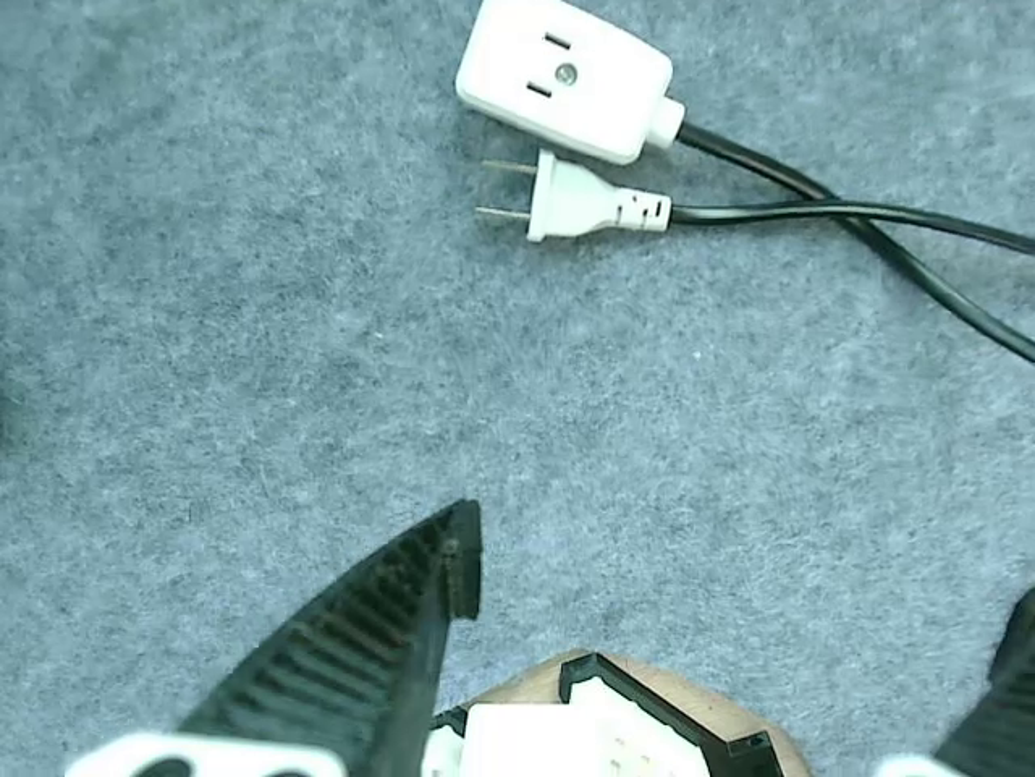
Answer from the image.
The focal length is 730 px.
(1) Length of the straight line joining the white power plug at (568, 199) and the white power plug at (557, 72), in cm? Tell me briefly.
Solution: Around 3.1 cm.
